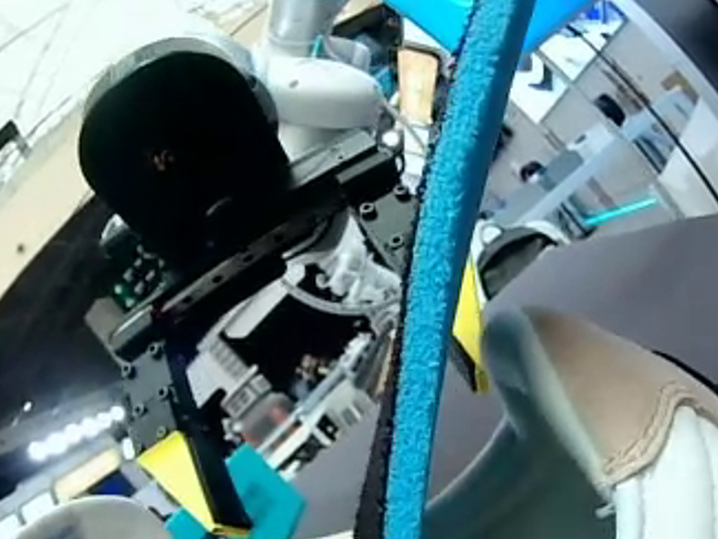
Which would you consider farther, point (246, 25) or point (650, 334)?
point (246, 25)

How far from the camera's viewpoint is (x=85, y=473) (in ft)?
16.552

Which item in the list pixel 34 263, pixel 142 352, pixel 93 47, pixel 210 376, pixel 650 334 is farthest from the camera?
pixel 210 376

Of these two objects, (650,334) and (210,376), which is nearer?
(650,334)

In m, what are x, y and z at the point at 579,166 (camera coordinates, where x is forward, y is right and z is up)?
(1.998, 1.006, 0.530)

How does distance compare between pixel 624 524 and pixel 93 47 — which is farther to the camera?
pixel 93 47

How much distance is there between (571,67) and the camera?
3321mm

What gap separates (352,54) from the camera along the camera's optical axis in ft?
2.130

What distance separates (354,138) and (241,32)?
5945 millimetres

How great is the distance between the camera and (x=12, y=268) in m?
4.781

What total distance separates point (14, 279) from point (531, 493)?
648.4 cm

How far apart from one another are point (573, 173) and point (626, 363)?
218.6 centimetres

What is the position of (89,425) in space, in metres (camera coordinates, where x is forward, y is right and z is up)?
(5.272, -3.669, -1.842)

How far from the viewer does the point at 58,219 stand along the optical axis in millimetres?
5002

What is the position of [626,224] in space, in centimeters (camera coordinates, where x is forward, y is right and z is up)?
(364.5, 230.7, 51.2)

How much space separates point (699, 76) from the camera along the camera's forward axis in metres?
1.318

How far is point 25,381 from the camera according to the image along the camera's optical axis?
16.753 ft

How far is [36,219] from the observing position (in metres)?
4.910

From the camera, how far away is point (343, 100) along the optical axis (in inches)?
12.77

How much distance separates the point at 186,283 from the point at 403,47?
18.753 ft

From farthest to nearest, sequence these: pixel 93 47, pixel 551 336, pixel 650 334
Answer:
pixel 93 47, pixel 650 334, pixel 551 336

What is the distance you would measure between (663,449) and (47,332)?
6.889 m

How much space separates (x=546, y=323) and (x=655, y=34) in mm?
1915
